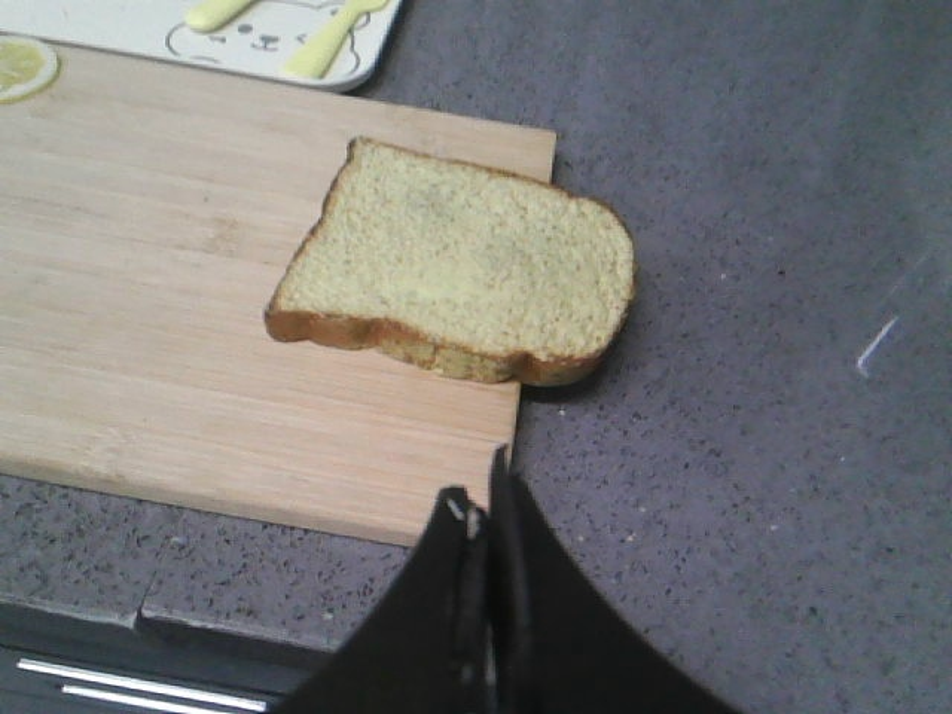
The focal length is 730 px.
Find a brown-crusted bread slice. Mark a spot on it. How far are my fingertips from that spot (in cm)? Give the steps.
Where the fingertips would meet: pixel (490, 540), depth ≈ 11.7 cm
Brown-crusted bread slice: pixel (470, 271), depth ≈ 30.7 cm
Forward = object depth - fingertip depth = 30.7 - 11.7 = 19.0 cm
Right of the fingertips ≈ -0.3 cm
Down from the fingertips ≈ -6.1 cm
Straight-line distance = sqrt(forward^2 + right^2 + down^2) = sqrt(19.0^2 + (-0.3)^2 + (-6.1)^2) = 20.0 cm
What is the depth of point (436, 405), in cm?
28.6
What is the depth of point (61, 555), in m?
0.26
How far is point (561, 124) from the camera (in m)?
0.43
